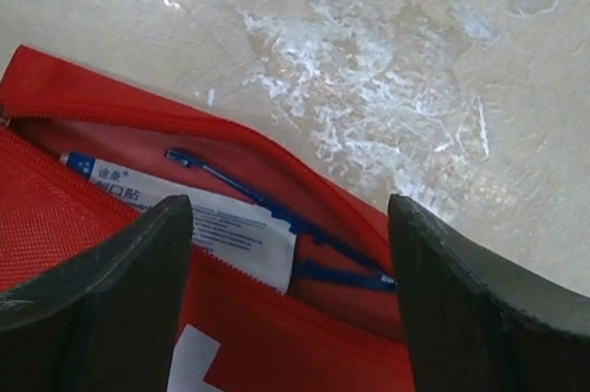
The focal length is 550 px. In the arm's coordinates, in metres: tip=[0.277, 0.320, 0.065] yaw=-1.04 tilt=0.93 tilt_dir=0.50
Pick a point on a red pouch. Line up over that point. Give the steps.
Red pouch: at (305, 385)
Going straight down, the gripper lands at: (285, 201)
Offset right in the image ~ 0.005 m
Offset up in the image ~ -0.051 m
Image right, in the arm's axes = (cos(yaw), sin(yaw)) = (cos(-1.04), sin(-1.04)) = (0.506, -0.862)
Image up, in the arm's axes = (-sin(yaw), cos(yaw)) = (0.862, 0.506)
Move = offset right * image right + offset up * image up = 0.005 * (0.506, -0.862) + (-0.051) * (0.862, 0.506) = (-0.041, -0.030) m
Goal = tip + move = (0.277, 0.320) + (-0.041, -0.030) = (0.236, 0.290) m
Length of the move = sqrt((-0.041)**2 + (-0.030)**2) = 0.051 m
Lined up to begin with (within 0.02 m)? 0.051 >= 0.02, so no
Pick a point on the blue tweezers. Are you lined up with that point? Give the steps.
Blue tweezers: at (299, 225)
Going straight down, the gripper lands at: (285, 201)
Offset right in the image ~ 0.004 m
Offset up in the image ~ -0.008 m
Image right, in the arm's axes = (cos(yaw), sin(yaw)) = (cos(-1.04), sin(-1.04)) = (0.506, -0.862)
Image up, in the arm's axes = (-sin(yaw), cos(yaw)) = (0.862, 0.506)
Move = offset right * image right + offset up * image up = 0.004 * (0.506, -0.862) + (-0.008) * (0.862, 0.506) = (-0.005, -0.007) m
Goal = tip + move = (0.277, 0.320) + (-0.005, -0.007) = (0.272, 0.313) m
Length of the move = sqrt((-0.005)**2 + (-0.007)**2) = 0.009 m
Lined up (within 0.02 m)? 0.009 < 0.02, so yes
